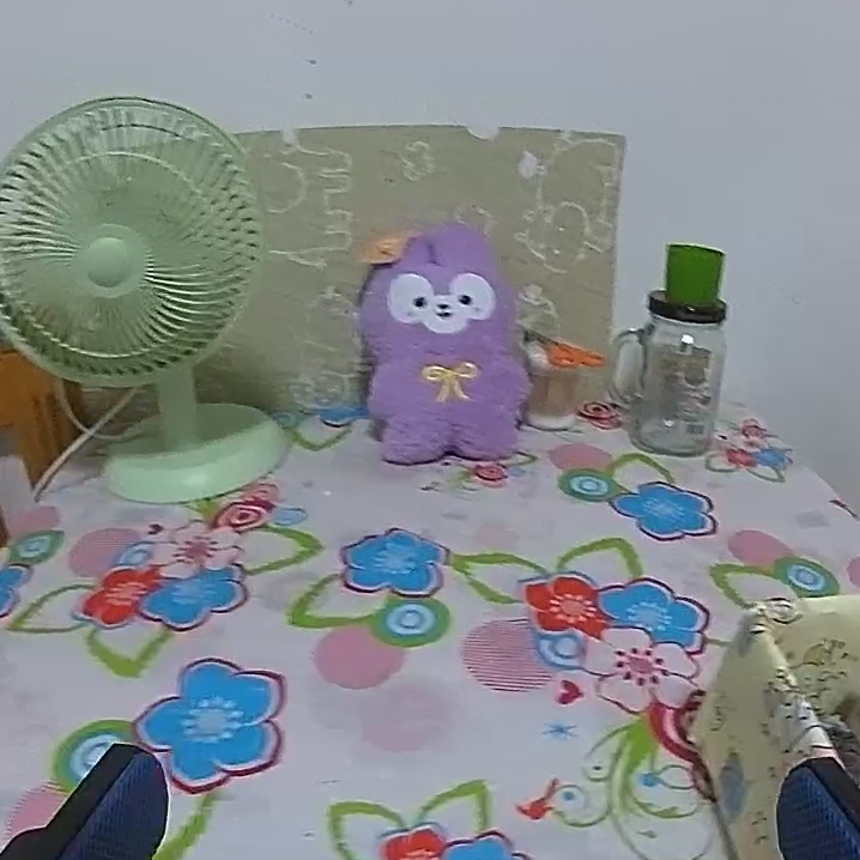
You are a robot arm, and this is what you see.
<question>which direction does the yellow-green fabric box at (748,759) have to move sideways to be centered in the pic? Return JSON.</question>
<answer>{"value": "left"}</answer>
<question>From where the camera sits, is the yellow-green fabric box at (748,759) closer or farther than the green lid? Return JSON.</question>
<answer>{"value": "closer"}</answer>
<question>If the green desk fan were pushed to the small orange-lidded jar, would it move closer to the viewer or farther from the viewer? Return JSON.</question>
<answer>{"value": "farther"}</answer>
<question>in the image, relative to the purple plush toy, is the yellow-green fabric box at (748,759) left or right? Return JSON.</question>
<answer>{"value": "right"}</answer>
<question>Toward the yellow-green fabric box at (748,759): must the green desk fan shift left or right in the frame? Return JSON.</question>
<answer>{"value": "right"}</answer>
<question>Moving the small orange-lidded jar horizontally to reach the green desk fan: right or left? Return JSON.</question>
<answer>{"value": "left"}</answer>
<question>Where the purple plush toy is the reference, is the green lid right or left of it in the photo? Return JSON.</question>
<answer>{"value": "right"}</answer>
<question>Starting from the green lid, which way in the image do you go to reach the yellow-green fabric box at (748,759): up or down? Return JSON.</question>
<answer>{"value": "down"}</answer>
